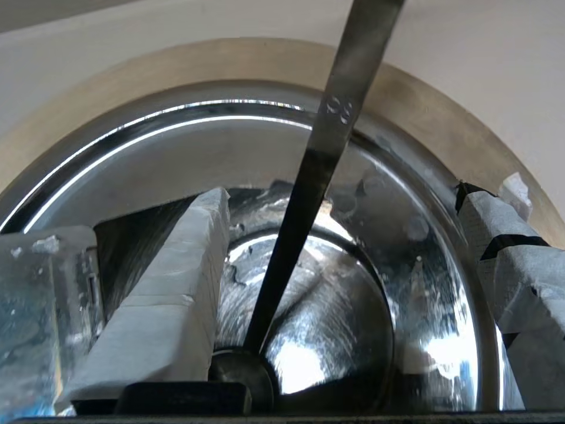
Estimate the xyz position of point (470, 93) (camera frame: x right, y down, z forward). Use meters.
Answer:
(0.092, -0.058, 0.177)

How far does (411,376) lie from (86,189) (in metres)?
0.164

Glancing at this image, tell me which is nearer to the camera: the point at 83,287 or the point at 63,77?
the point at 83,287

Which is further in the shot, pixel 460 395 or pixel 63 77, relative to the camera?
pixel 63 77

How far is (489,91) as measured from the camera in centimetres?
17.5

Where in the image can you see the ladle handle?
(333, 117)

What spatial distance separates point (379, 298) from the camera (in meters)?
0.154

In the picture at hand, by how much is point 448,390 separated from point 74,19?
26.1 centimetres

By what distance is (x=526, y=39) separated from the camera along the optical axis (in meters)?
0.179

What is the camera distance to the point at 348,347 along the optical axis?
145 mm

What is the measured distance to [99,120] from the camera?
18.4 centimetres

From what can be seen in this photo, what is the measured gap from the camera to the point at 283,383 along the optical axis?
14.4cm

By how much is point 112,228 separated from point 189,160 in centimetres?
4.5

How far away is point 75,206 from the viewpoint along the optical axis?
17.8cm

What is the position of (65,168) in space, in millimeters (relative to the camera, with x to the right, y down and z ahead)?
(-98, -20, 180)

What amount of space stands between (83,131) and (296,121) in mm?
99

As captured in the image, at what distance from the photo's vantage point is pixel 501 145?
16.0 centimetres
